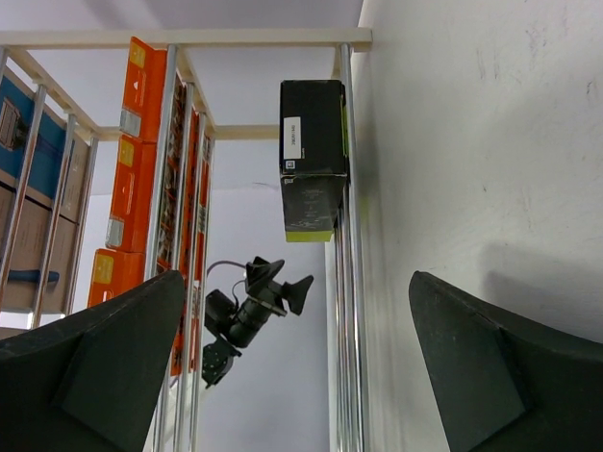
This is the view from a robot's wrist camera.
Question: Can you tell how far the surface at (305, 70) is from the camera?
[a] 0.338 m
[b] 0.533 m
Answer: [b]

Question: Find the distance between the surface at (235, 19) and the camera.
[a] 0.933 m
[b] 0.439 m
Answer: [b]

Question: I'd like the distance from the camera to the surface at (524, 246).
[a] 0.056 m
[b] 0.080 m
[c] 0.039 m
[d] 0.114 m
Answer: [d]

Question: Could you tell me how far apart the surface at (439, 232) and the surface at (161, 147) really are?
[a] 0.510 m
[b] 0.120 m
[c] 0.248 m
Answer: [c]

